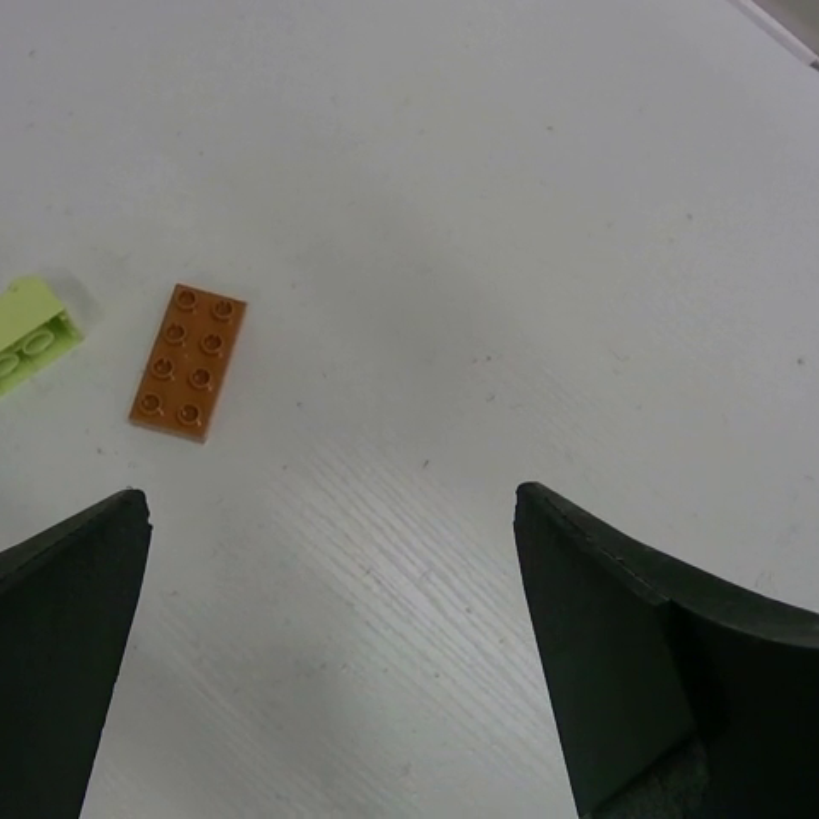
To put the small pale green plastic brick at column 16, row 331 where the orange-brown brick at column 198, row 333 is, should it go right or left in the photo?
Right.
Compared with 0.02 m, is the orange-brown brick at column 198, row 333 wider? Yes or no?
Yes.
